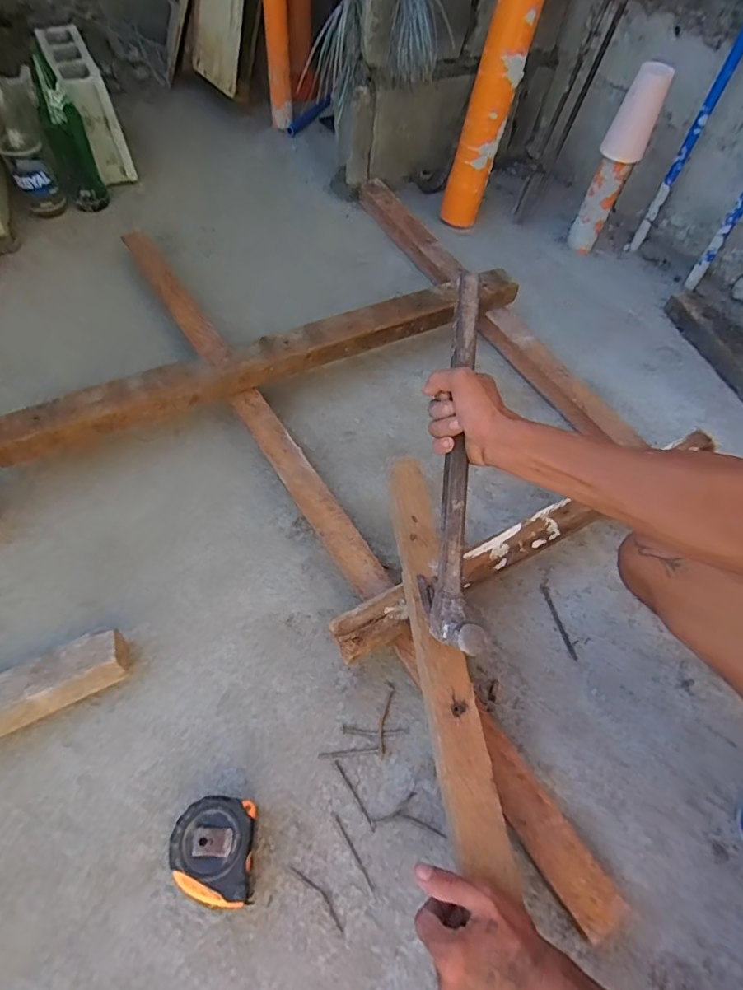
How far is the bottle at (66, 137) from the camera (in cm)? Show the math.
Edge pixels: (33, 40), (93, 211)
Real size ≈ 37.5 cm
Size in the image = √((93 - 33)² + (211 - 40)²) = 181 px
Focal length ≈ 490 px
Distance from the camera = focal length × real size / size in the image = 490 × 37.5 / 181 = 101.5 cm
